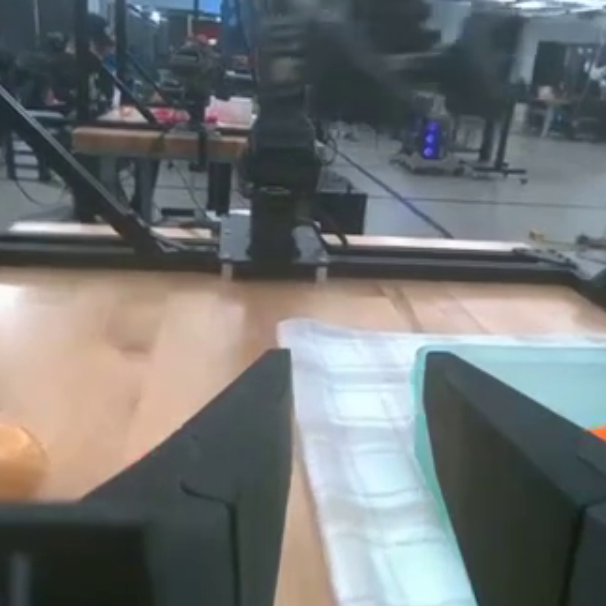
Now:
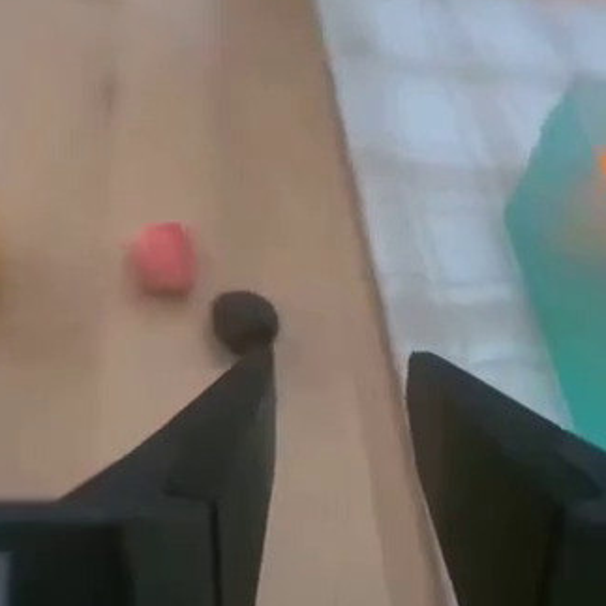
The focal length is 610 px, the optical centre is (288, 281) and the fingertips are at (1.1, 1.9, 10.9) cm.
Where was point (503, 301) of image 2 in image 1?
[414, 501]
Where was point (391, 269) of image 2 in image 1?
[322, 483]
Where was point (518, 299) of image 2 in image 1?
[427, 499]
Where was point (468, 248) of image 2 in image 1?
[386, 472]
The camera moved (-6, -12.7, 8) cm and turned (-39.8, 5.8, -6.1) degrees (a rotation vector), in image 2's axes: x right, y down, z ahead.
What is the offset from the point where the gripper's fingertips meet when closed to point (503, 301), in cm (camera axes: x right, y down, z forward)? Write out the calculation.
In image 1: (414, 501)
Lens distortion: small
With the camera's turn undone = (414, 501) rotated by (39.8, -5.8, 6.1) degrees = (348, 69)
Disparity in y = 69 − 301 = -232 px
Pixels from centre = 69 − 281 = -212 px
Depth = (focal length × move down − pixels from centre × move ahead) ÷ disparity = (610 × (-12.7) − (-212) × 8) ÷ (-232) = (-7747 − (-1696)) ÷ (-232) = -6051 ÷ (-232) = 26.1 cm
Right of the camera = (x − centre x) × depth ÷ focal length = (503 − 288) × 26.1 ÷ 610 = 9.2 cm
Down from the camera = (y − centre y) × depth ÷ focal length = (301 − 281) × 26.1 ÷ 610 = 0.9 cm
Offset = (right, down, depth) − fingertips = (9.2, 0.9, 26.1) − (1.1, 1.9, 10.9) = (8.1, -1.0, 15.2) cm
Between the fingers? no
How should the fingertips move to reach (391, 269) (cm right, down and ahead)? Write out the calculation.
In image 1: (322, 483)
Lens distortion: small
With the camera's turn undone = (322, 483) rotated by (39.8, -5.8, 6.1) degrees = (259, 40)
Disparity in y = 40 − 269 = -229 px
Pixels from centre = 40 − 281 = -241 px
Depth = (focal length × move down − pixels from centre × move ahead) ÷ disparity = (610 × (-12.7) − (-241) × 8) ÷ (-229) = (-7747 − (-1928)) ÷ (-229) = -5819 ÷ (-229) = 25.4 cm
Right of the camera = (x − centre x) × depth ÷ focal length = (391 − 288) × 25.4 ÷ 610 = 4.3 cm
Down from the camera = (y − centre y) × depth ÷ focal length = (269 − 281) × 25.4 ÷ 610 = -0.5 cm
Offset = (right, down, depth) − fingertips = (4.3, -0.5, 25.4) − (1.1, 1.9, 10.9) = (3.2, -2.4, 14.5) cm
Between the fingers? no
